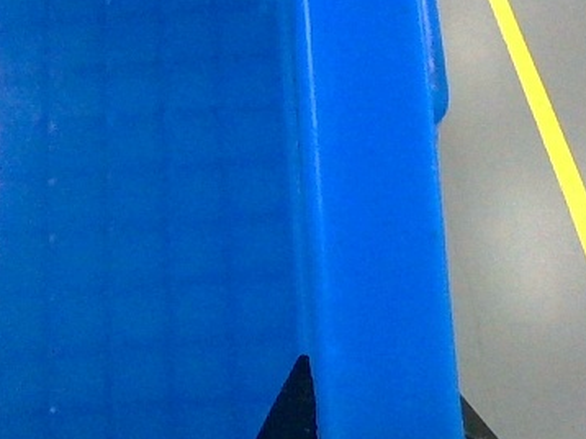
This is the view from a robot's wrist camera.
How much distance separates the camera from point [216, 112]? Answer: 0.250m or so.
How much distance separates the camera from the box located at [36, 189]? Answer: 0.243m or so.
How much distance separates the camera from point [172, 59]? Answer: 0.250m or so.
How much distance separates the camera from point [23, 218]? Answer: 0.241m or so.
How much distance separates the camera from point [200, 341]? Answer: 0.232m or so.
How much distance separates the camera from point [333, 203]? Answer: 0.074m or so.
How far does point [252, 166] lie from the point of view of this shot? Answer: 0.258m.
